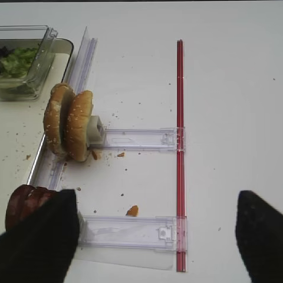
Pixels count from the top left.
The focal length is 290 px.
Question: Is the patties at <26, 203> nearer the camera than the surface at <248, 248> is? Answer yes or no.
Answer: No

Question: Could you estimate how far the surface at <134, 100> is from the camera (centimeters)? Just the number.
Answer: 45.8

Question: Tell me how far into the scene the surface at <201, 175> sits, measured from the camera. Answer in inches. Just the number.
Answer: 14.7

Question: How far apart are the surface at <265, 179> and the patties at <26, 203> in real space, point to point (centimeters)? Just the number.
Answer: 28.0

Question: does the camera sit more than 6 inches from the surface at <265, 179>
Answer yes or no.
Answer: Yes

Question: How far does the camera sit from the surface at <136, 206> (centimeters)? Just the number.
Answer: 35.5

